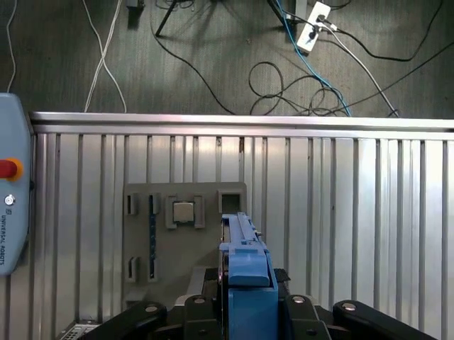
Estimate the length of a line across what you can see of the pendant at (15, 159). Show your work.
Real size: about 28.0 cm
Opposite edges: (15, 95), (15, 266)
Size in the image = 266 - 95 = 171 px
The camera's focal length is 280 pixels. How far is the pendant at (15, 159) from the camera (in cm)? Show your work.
Depth = focal length * real size / size in the image = 280 * 28.0 / 171 = 45.8 cm
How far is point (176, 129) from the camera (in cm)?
48.7
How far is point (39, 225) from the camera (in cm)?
48.2
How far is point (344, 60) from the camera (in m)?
1.346
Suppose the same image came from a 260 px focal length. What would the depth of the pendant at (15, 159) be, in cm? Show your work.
Depth = focal length * real size / size in the image = 260 * 28.0 / 171 = 42.6 cm
